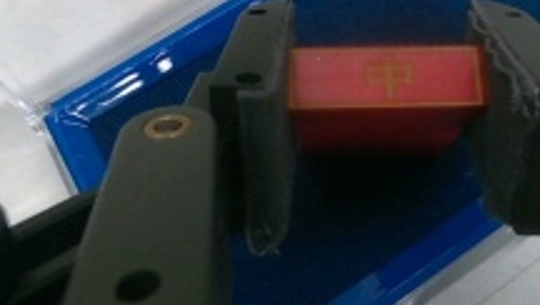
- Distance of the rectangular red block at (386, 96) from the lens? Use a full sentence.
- The range from the camera to the rectangular red block at (386, 96) is 96 millimetres.
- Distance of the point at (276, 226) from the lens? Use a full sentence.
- The range from the camera to the point at (276, 226) is 91 millimetres.
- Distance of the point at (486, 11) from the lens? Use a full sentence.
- The range from the camera to the point at (486, 11) is 99 millimetres.
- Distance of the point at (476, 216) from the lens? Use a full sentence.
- The range from the camera to the point at (476, 216) is 114 millimetres.
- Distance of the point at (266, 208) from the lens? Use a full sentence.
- The range from the camera to the point at (266, 208) is 89 millimetres.
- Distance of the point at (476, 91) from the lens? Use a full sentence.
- The range from the camera to the point at (476, 91) is 96 millimetres.
